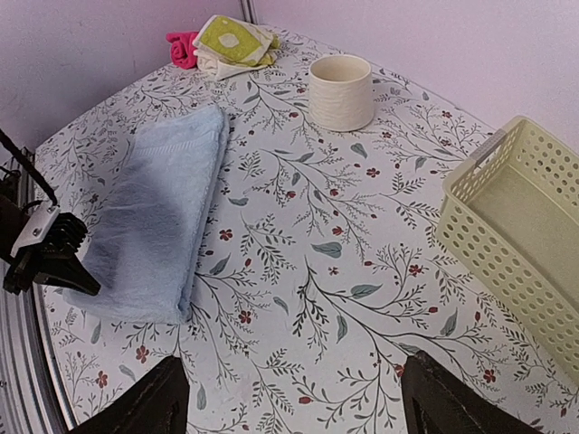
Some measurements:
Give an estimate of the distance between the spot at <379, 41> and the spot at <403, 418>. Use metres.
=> 0.590m.
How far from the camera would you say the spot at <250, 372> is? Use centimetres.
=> 26.3cm.
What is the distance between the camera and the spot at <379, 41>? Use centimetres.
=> 50.7cm.
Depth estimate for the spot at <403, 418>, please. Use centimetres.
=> 22.1cm.
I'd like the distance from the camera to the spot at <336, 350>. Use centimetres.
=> 26.8cm.
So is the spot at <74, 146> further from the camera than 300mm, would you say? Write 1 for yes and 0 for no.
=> 1
